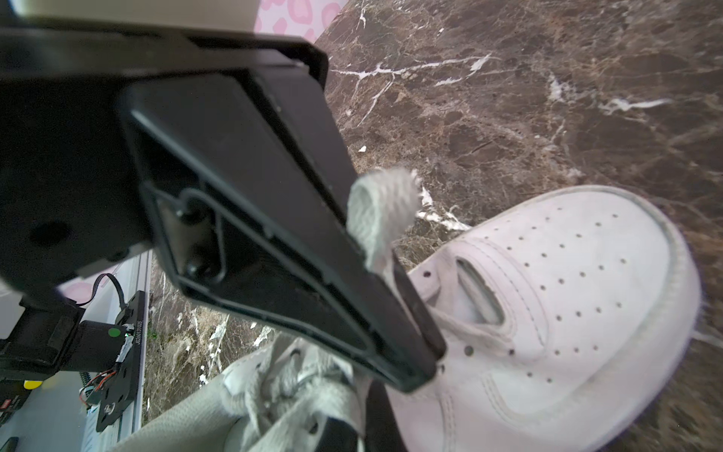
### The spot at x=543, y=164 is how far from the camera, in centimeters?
Looks like 18.0 centimeters.

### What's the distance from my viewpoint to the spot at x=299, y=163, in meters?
About 0.059 meters from the camera.

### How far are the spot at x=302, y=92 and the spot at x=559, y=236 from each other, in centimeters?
That's roughly 11.3 centimeters.

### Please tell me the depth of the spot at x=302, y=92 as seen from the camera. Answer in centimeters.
Depth: 6.6 centimeters.

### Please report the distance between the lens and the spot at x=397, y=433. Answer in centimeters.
Approximately 6.1 centimeters.

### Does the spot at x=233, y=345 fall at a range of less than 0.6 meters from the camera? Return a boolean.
true

